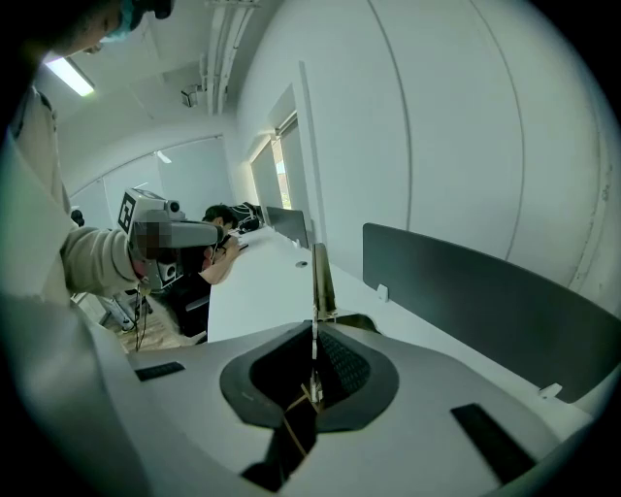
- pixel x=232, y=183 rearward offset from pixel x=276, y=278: 165.5 cm
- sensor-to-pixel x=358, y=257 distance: 68.1 cm
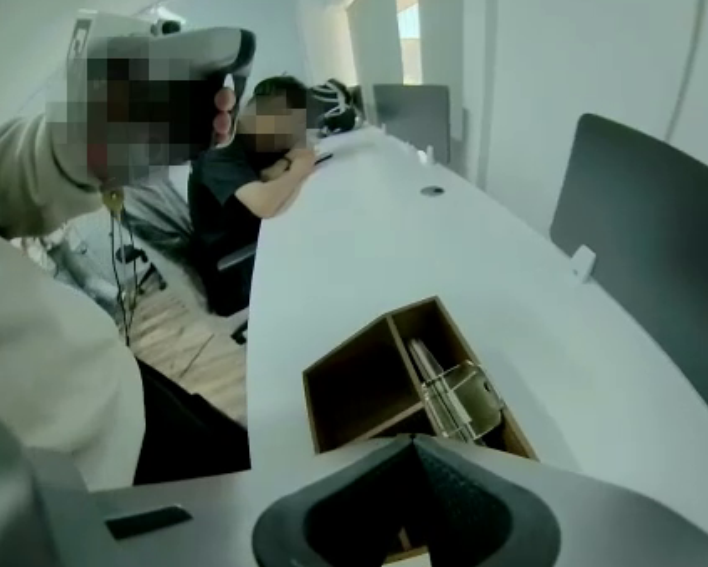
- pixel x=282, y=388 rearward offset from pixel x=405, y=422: 16.3 cm
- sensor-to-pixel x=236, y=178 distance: 75.3 cm
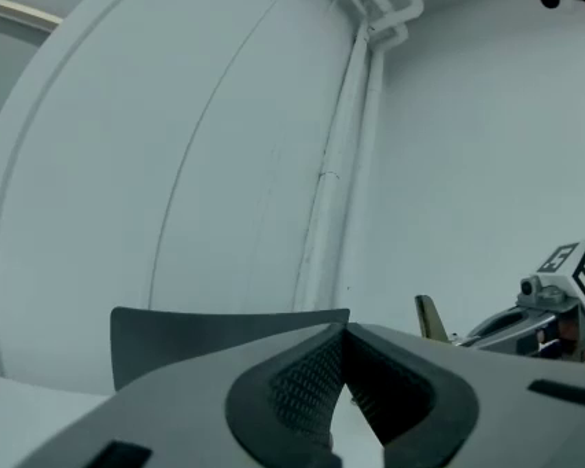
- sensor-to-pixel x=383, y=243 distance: 99.2 cm
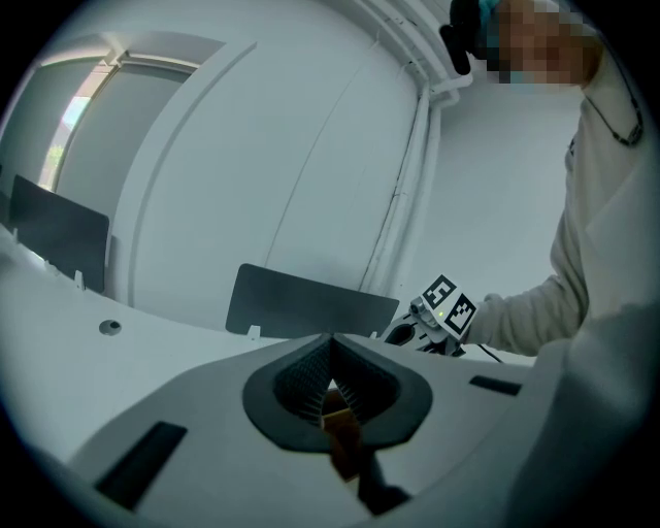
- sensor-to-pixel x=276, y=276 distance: 47.3 cm
